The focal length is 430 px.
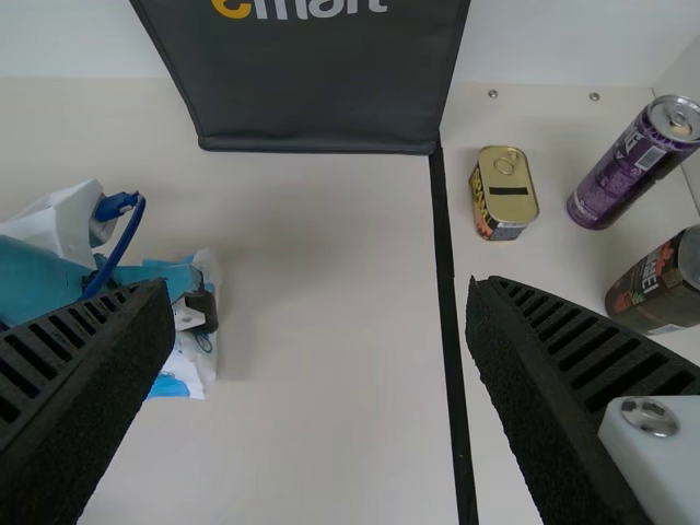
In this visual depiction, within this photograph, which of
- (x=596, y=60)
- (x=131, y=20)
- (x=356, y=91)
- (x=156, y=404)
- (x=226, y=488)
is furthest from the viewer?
(x=596, y=60)

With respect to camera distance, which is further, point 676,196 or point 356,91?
point 676,196

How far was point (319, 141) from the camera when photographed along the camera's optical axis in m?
0.530

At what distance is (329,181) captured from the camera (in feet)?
1.712

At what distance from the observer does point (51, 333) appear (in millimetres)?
84

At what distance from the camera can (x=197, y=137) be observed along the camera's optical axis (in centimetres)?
54.6

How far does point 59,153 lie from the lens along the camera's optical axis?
53.3cm

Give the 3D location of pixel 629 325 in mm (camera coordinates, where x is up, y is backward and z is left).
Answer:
(-64, -429, -281)

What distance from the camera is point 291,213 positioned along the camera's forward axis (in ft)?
1.646

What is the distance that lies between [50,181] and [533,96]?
63.3cm

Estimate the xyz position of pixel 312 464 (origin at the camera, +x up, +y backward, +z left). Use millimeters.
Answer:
(-185, -392, 35)

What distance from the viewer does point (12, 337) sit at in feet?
0.267

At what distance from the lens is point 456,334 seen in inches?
17.53

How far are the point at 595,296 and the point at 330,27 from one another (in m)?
0.386

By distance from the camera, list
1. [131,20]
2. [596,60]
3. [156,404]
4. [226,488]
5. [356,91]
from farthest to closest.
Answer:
[596,60] → [131,20] → [356,91] → [156,404] → [226,488]

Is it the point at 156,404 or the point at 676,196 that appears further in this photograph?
the point at 676,196

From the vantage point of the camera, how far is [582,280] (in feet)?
1.550

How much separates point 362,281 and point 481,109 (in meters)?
0.298

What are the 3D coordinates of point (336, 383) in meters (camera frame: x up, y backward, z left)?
(-0.119, -0.423, 0.014)

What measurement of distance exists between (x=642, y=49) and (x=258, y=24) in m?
0.489

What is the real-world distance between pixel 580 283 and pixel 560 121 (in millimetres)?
234

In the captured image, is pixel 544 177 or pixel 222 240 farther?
pixel 544 177

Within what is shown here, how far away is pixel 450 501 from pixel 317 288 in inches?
9.39
